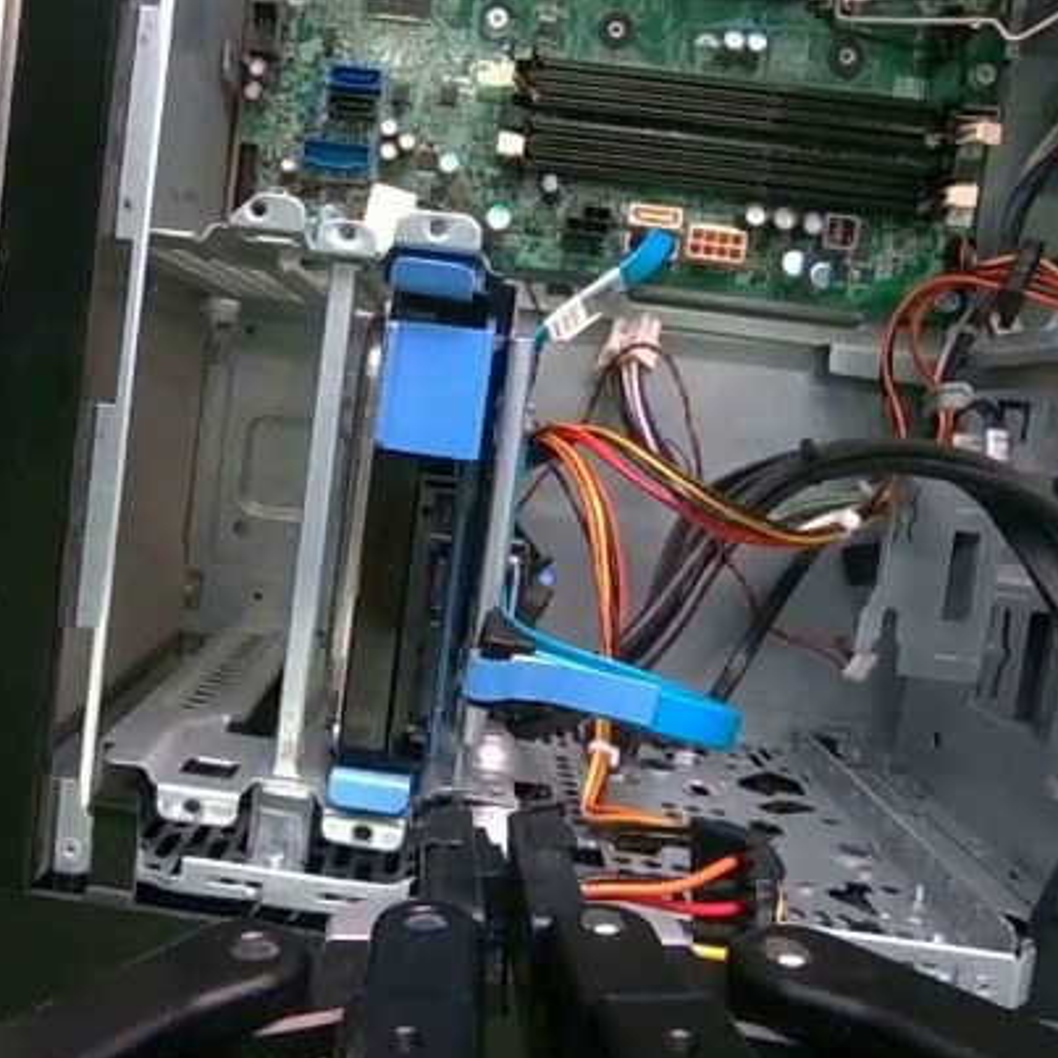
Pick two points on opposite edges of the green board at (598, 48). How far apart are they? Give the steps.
Actual span ≈ 23.7 cm
Edge pixels: (277, 18), (996, 87)
Span in pixels = √((996 - 277)² + (87 - 18)²) = 722 px
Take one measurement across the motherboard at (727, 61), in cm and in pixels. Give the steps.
Actual span ≈ 24.6 cm
Edge pixels: (249, 16), (997, 87)
Span in pixels = √((997 - 249)² + (87 - 16)²) = 751 px
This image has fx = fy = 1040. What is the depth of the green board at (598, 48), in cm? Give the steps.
Depth = focal length × actual span / span in pixels = 1040 × 23.7 / 722 = 34.1 cm
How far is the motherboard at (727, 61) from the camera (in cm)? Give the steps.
Depth = focal length × actual span / span in pixels = 1040 × 24.6 / 751 = 34.1 cm
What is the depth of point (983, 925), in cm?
22.4
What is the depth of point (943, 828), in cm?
30.1
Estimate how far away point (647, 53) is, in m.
0.34
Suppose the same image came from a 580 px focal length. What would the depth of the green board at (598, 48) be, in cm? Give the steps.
Depth = focal length × actual span / span in pixels = 580 × 23.7 / 722 = 19.0 cm
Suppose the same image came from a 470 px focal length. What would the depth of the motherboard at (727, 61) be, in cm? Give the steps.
Depth = focal length × actual span / span in pixels = 470 × 24.6 / 751 = 15.4 cm
